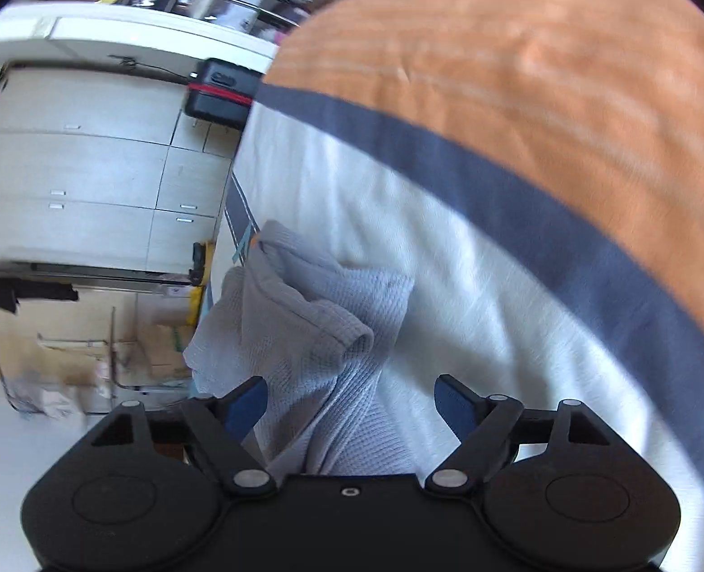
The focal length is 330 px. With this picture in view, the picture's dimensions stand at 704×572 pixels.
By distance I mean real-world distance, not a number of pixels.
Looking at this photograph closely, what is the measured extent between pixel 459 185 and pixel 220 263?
16.00 inches

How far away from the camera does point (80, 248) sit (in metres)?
1.34

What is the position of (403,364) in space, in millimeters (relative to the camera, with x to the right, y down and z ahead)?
(25, 37, 156)

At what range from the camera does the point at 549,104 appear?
112mm

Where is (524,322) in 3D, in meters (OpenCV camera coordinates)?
(0.066, 0.013, 0.116)

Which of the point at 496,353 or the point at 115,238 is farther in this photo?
the point at 115,238

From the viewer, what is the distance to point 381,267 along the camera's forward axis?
0.594 feet

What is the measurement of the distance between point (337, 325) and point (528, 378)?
8.2 cm

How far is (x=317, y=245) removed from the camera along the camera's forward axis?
243 millimetres

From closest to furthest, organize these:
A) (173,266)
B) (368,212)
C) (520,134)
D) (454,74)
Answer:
(520,134) < (454,74) < (368,212) < (173,266)

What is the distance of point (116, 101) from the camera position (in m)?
1.20

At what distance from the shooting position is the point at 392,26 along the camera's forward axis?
0.20 meters

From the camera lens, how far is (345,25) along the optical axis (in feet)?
0.85

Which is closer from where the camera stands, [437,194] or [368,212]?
[437,194]

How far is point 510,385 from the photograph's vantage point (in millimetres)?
117

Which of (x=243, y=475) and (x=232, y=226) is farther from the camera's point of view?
(x=232, y=226)

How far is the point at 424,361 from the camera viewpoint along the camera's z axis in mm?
152

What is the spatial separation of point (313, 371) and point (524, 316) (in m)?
0.09

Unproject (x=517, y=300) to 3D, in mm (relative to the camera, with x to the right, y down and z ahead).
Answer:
(64, 5, 119)

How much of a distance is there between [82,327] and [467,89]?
2275 mm

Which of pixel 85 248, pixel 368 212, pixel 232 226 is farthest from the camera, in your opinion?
pixel 85 248

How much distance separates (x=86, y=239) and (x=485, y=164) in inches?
75.07

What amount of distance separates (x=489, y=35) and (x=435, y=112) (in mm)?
61
